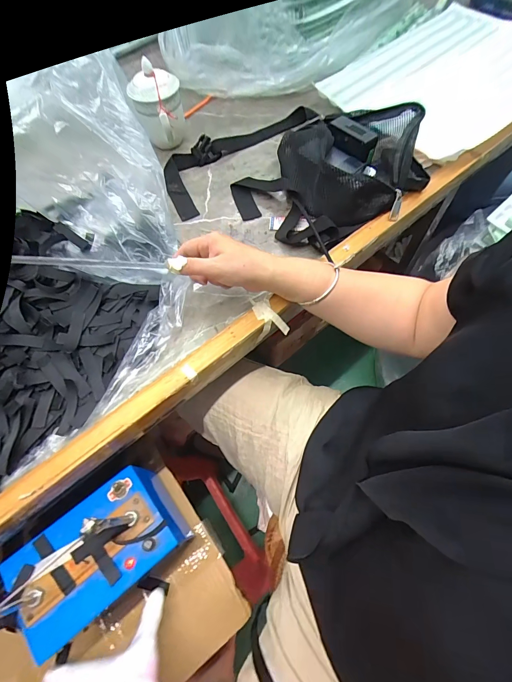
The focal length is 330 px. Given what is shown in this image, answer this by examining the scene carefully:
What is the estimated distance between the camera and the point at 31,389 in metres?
0.40

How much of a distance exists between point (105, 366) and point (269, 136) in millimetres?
516

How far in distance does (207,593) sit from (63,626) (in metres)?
0.18

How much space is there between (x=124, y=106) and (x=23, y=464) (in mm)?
502

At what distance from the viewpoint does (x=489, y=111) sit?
2.974ft

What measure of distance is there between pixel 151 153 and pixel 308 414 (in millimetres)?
429

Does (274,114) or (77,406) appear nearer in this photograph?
(77,406)

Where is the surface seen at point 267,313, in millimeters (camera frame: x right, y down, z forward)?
(14, -36, 421)

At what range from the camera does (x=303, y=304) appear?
0.40 meters

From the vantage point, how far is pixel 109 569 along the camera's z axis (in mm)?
374

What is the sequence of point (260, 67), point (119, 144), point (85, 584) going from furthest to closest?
1. point (260, 67)
2. point (119, 144)
3. point (85, 584)

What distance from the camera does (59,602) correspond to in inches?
14.33

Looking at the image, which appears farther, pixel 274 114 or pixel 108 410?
pixel 274 114

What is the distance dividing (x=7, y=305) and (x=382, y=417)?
0.47m

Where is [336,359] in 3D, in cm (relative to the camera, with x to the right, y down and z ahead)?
(26.4, 6.2, 108.1)

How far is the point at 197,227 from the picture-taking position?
0.53 meters

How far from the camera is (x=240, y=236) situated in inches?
20.33

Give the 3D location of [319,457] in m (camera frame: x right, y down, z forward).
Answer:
(0.073, 0.136, 0.383)

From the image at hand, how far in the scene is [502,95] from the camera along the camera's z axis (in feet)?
2.86

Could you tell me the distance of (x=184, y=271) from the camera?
37.7 centimetres

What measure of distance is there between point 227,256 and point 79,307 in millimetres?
223

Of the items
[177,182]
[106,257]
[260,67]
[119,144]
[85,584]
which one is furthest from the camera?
[260,67]

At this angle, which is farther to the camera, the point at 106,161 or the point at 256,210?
the point at 256,210
